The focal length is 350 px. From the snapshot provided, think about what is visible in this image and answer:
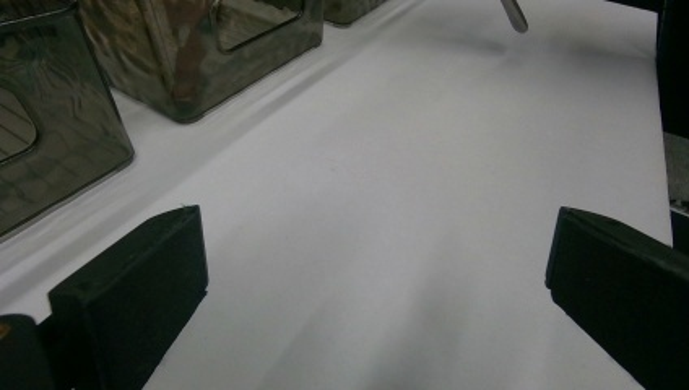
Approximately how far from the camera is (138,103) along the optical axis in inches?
8.72

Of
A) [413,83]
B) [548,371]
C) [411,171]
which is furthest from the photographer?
[413,83]

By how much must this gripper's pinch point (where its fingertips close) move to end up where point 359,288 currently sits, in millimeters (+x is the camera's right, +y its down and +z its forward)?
(-3, 33, 39)

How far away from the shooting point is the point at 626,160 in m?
0.229

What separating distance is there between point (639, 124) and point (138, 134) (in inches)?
13.49

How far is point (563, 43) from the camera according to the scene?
0.350 metres

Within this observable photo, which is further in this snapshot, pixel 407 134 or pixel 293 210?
pixel 407 134

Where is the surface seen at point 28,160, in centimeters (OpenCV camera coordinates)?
(-13.0, -1.4, 14.4)

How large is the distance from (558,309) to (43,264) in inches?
8.72

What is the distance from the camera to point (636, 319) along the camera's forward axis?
2.58 inches

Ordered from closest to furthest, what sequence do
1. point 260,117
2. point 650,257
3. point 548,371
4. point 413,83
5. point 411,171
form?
point 650,257 < point 548,371 < point 411,171 < point 260,117 < point 413,83

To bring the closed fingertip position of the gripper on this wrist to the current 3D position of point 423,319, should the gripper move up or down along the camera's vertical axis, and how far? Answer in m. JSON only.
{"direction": "down", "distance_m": 0.044}

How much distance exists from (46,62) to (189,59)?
0.068 metres

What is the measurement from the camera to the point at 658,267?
61mm

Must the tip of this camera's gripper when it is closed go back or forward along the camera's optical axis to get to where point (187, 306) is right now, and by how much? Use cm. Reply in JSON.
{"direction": "back", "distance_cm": 3.5}

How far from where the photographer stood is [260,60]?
0.782ft

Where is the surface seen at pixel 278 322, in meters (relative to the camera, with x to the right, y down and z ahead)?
(-0.026, 0.050, 0.139)

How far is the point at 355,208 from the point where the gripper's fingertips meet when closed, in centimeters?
6.9

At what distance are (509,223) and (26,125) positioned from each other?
0.223m

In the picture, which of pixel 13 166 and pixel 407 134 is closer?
pixel 13 166

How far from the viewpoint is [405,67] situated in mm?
287

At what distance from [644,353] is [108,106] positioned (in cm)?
20.5

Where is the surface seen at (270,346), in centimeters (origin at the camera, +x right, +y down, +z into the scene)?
(-2.8, 5.7, 13.3)

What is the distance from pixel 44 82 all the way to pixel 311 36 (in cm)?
18.7

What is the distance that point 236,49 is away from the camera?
0.215 meters

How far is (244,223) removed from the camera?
6.70 inches

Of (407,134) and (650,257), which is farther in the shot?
(407,134)
